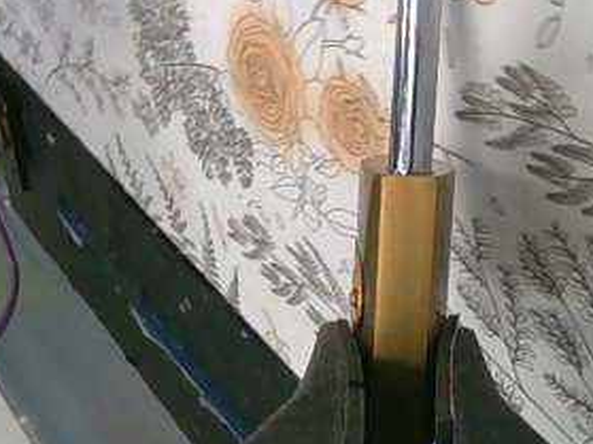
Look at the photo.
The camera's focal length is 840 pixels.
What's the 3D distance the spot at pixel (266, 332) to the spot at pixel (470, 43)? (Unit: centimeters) About 16.6cm.
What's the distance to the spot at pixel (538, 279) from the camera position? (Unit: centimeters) About 17.7cm.
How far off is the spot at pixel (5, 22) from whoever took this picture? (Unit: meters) About 0.453m.
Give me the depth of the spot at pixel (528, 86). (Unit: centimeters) About 16.2cm.
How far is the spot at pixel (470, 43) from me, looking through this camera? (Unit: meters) About 0.171m.
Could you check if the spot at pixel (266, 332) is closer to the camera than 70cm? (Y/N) Y.
